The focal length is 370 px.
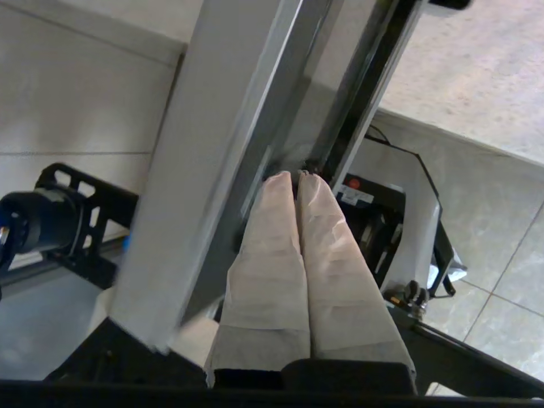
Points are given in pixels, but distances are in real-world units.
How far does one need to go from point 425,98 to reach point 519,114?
2.89 inches

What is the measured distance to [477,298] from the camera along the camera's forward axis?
3.569 ft

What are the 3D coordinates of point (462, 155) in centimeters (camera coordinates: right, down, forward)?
(53.1, -13.6, 103.6)

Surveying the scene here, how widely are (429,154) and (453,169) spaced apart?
7.5 centimetres

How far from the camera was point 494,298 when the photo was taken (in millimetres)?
1070

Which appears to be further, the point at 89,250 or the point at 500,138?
the point at 89,250

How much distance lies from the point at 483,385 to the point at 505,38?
32.7 cm

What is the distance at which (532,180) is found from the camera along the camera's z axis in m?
0.99

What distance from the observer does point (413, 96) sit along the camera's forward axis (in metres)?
0.33

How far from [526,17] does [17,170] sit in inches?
38.19

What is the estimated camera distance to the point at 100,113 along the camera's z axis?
100.1 centimetres

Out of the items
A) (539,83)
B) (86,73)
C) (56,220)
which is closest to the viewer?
(539,83)

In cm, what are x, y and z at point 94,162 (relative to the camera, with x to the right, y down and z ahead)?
(-50.5, -11.9, 101.9)

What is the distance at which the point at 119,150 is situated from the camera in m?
1.10

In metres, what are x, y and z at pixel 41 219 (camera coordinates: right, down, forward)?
(-0.278, 0.019, 0.428)

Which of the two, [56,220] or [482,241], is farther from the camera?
[482,241]

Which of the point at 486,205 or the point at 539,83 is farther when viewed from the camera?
the point at 486,205

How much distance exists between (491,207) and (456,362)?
784mm

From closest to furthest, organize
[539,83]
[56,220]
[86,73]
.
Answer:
1. [539,83]
2. [56,220]
3. [86,73]

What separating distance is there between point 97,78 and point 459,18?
93.8cm

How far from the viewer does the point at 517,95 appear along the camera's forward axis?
11.87 inches

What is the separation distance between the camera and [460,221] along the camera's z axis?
41.69 inches

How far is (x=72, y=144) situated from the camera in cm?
94.4
